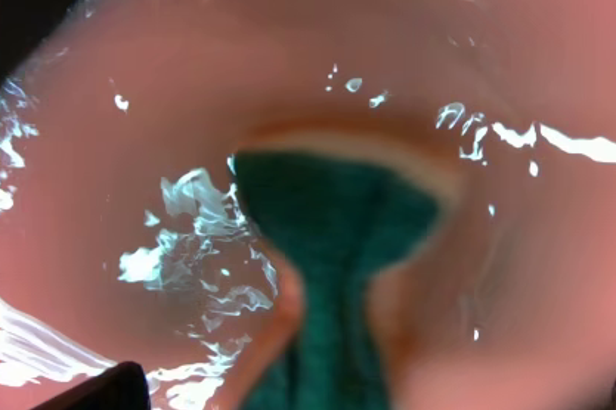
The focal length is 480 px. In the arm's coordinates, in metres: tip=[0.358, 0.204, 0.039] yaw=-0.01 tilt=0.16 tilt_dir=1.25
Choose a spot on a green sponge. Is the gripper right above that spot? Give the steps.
Green sponge: pixel (339, 211)
Where the gripper would land: (370, 302)
Gap right in the image ≈ -0.008 m
Gap up in the image ≈ 0.026 m
Image right, in the arm's axes = (cos(yaw), sin(yaw)) = (cos(-0.01), sin(-0.01)) = (1.000, -0.010)
Image up, in the arm's axes = (-sin(yaw), cos(yaw)) = (0.010, 1.000)
Move = gap right × image right + gap up × image up = -0.008 × (1.000, -0.010) + 0.026 × (0.010, 1.000) = (-0.008, 0.026) m
New position = tip + move = (0.358, 0.204) + (-0.008, 0.026) = (0.350, 0.230) m
Distance to move = √((-0.008)² + 0.026²) = 0.027 m
Lined up (within 0.02 m)? 0.027 ≥ 0.02, so no
